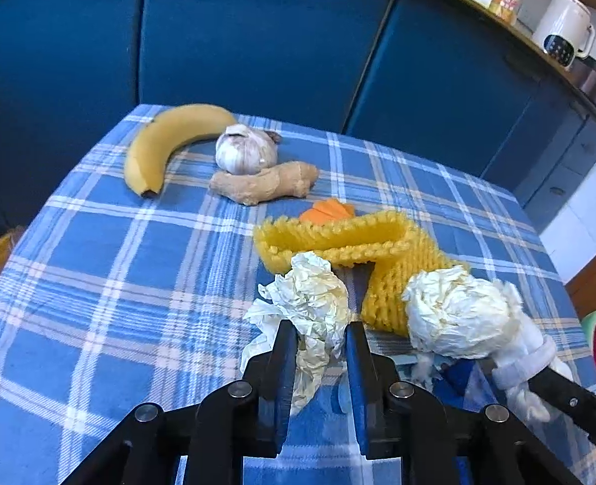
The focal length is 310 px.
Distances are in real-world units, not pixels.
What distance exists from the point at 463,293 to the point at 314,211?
0.429 ft

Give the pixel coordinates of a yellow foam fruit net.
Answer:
(357, 243)

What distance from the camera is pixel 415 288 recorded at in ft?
0.515

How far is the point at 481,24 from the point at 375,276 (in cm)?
58.0

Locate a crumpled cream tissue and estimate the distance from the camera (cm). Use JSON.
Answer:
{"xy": [311, 298], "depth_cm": 12.2}

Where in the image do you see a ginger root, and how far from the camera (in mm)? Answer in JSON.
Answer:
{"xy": [266, 182], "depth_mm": 243}

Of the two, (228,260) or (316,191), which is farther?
(316,191)

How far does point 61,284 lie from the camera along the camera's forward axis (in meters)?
0.161

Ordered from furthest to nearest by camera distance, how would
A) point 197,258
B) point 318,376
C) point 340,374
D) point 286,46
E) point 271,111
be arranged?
point 271,111 > point 286,46 > point 197,258 > point 340,374 > point 318,376

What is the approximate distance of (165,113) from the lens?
25.4 centimetres

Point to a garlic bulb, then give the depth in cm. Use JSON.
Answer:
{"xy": [246, 150], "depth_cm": 25.1}

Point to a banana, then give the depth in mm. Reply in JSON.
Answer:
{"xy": [166, 142], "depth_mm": 247}

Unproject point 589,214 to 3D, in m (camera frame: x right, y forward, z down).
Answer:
(1.311, 0.937, -0.141)

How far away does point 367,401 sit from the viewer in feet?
0.233

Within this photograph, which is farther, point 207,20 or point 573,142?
point 573,142

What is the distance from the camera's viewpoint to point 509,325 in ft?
0.436

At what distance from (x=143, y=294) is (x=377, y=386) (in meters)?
0.153

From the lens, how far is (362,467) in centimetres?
13.1

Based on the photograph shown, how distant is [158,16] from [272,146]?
1.021 ft

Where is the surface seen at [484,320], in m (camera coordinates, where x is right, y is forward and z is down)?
(0.093, 0.132, 0.039)

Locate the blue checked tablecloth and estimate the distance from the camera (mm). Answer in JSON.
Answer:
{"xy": [105, 308], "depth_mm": 161}

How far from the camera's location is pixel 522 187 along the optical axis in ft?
2.830

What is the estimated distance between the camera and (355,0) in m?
0.372
